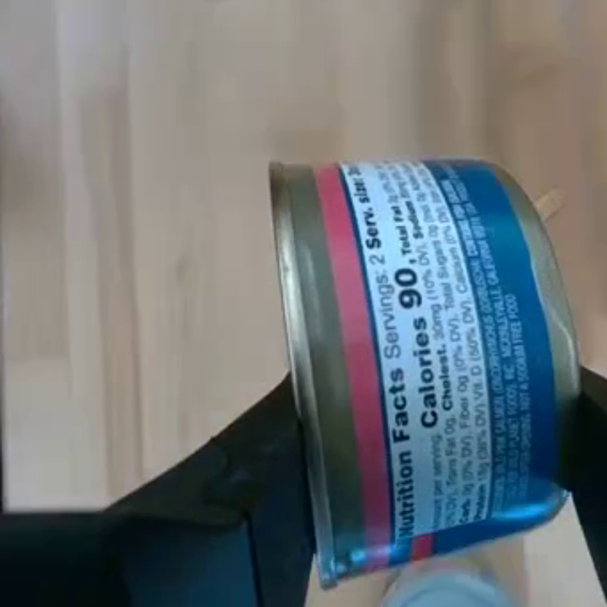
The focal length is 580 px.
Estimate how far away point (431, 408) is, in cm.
8.5
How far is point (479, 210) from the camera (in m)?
0.096
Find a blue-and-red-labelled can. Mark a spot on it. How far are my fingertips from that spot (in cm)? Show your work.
Where the fingertips would meet: pixel (434, 404), depth ≈ 10.9 cm
Blue-and-red-labelled can: pixel (426, 360), depth ≈ 8.5 cm
Forward = object depth - fingertip depth = 8.5 - 10.9 = -2.4 cm
Right of the fingertips ≈ -0.3 cm
Down from the fingertips ≈ -1.0 cm
Total distance = √(forward² + right² + down²) = √((-2.4)² + (-0.3)² + (-1.0)²) = 2.6 cm
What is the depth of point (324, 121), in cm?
37.3
